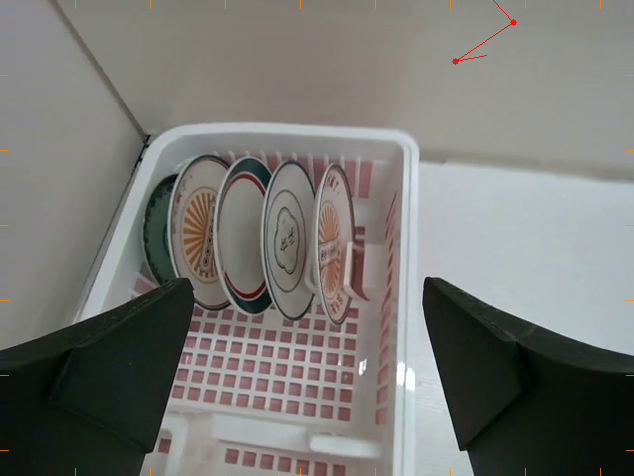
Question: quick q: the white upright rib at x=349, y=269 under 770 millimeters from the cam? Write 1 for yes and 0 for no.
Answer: 1

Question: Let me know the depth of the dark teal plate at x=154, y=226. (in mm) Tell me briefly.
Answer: 412 millimeters, roughly.

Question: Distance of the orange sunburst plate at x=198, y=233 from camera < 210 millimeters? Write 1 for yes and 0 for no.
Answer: 0

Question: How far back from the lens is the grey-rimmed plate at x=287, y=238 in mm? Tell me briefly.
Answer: 443 millimeters, roughly.

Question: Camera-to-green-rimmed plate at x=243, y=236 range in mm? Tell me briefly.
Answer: Somewhere near 412 millimeters.

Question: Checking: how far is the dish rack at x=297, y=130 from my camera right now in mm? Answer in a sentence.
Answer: I'd estimate 451 millimeters.

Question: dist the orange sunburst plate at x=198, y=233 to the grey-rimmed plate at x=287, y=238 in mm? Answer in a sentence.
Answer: The distance is about 99 millimeters.

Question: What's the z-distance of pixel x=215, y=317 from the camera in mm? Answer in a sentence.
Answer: The depth is 494 millimeters.

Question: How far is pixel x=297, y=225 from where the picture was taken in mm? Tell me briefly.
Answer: 464 millimeters, roughly.

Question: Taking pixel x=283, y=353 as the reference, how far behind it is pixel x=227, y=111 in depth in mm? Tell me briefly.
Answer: Just about 127 millimeters.

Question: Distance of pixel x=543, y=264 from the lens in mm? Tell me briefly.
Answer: Somewhere near 523 millimeters.

